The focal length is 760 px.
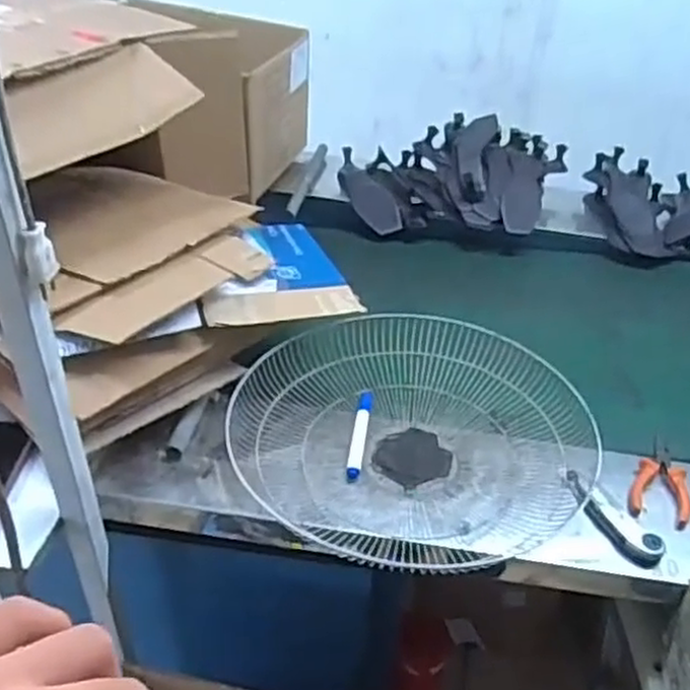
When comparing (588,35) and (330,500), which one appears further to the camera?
(588,35)

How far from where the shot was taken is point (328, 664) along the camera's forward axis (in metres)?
1.05

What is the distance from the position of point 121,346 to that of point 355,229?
0.64m

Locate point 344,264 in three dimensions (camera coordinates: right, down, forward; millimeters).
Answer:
(0, -139, 1329)

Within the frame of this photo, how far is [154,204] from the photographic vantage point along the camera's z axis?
3.772 ft

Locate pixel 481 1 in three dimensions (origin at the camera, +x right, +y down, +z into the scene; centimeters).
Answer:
(37.2, -92.9, 207.7)

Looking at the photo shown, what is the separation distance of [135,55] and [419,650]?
1.16 meters

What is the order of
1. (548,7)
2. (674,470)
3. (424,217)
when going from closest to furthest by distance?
(674,470) < (424,217) < (548,7)

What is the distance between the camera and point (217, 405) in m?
0.99

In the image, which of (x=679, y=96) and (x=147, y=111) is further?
(x=679, y=96)

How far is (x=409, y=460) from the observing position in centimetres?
92.8

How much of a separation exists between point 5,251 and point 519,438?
2.035 feet

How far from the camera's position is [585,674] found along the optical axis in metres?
1.25

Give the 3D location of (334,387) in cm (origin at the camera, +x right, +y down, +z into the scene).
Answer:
(-1.3, 5.7, 100.8)

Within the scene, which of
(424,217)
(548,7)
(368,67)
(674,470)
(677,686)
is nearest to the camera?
(677,686)

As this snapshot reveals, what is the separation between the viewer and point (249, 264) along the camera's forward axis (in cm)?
101.7

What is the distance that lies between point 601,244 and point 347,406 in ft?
2.29

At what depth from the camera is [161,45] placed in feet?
3.84

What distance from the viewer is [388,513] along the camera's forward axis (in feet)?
2.84

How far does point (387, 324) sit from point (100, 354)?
388 millimetres

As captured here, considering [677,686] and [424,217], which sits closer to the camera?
[677,686]

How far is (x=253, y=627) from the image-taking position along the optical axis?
3.682 ft

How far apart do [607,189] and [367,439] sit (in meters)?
0.84
